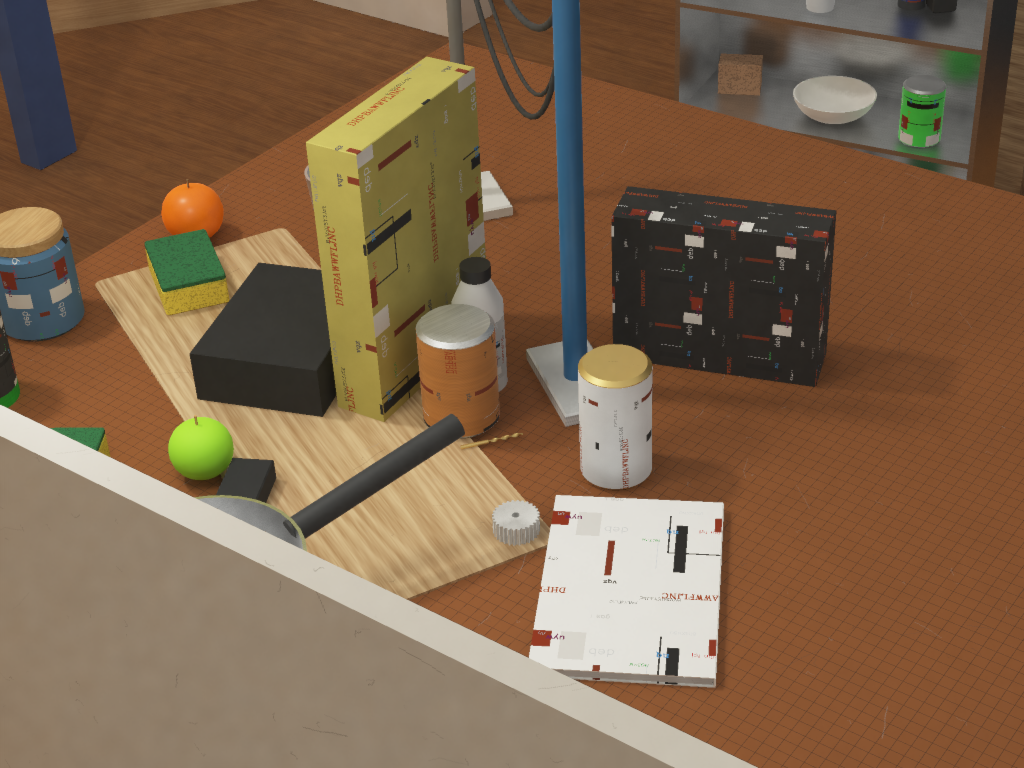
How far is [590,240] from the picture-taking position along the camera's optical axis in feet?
6.535

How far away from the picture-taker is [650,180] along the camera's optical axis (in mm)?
2098

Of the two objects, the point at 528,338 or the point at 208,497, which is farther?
the point at 528,338

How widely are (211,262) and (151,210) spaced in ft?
6.992

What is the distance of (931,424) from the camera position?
1.688 meters

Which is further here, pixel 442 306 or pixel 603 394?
pixel 442 306

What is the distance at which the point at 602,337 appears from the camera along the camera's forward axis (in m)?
1.832

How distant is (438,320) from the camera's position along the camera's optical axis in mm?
1665

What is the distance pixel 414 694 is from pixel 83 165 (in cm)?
349.0

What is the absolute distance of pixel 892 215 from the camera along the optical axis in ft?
6.590

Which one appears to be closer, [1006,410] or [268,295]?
[1006,410]

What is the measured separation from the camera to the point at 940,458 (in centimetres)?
164.5

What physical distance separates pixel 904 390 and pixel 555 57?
486 mm

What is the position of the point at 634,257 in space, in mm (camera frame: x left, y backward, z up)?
(-118, -1723, 122)

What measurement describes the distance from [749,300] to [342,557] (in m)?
0.467

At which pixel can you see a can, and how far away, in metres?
[458,367], 1.644 metres

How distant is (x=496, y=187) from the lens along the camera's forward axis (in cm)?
206.9

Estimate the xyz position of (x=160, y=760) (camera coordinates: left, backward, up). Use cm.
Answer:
(21.3, -107.9, -22.8)

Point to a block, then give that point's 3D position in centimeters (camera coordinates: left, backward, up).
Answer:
(249, 479), at (23.9, -162.1, -8.7)
